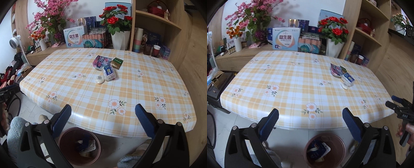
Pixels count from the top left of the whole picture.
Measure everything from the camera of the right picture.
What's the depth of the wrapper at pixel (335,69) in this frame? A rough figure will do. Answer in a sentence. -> The distance from the camera to the wrapper at pixel (335,69) is 19 inches.
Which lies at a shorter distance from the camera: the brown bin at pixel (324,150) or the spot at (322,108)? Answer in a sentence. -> Of the brown bin at pixel (324,150) and the spot at (322,108), the one in front from the camera's view is the spot at (322,108).
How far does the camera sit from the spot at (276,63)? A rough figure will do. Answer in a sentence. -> The camera sees the spot at (276,63) at a depth of 18 inches.
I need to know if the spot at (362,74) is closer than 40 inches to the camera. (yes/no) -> Yes.
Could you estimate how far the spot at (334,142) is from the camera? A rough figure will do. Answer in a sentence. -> In camera coordinates, the spot at (334,142) has a depth of 18 inches.
